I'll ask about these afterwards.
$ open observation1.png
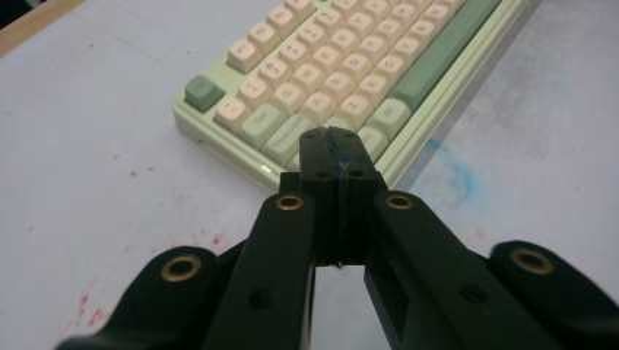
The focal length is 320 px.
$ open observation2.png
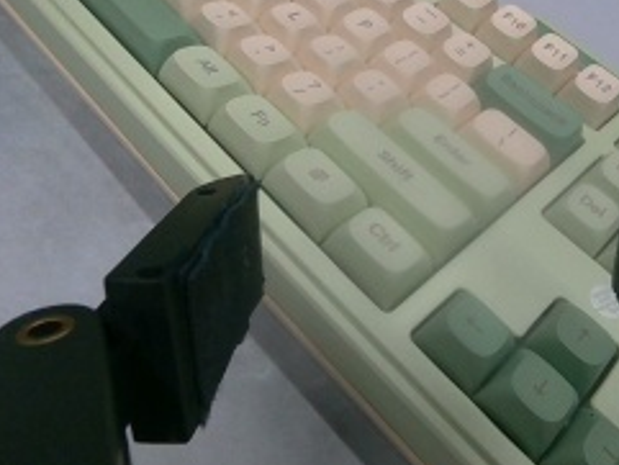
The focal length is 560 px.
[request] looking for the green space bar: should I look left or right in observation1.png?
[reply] right
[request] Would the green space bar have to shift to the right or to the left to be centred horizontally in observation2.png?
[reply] right
